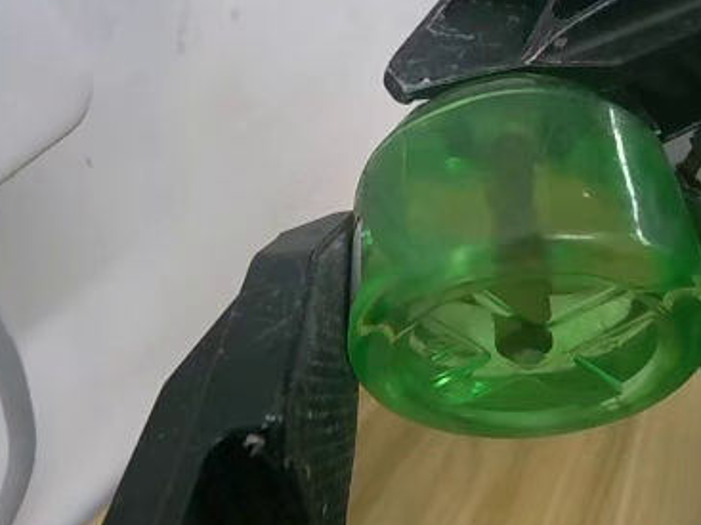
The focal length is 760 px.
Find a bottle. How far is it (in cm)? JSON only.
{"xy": [533, 298], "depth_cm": 8.1}
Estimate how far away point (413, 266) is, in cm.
8.0
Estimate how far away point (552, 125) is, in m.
0.090
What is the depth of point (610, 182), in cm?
8.4
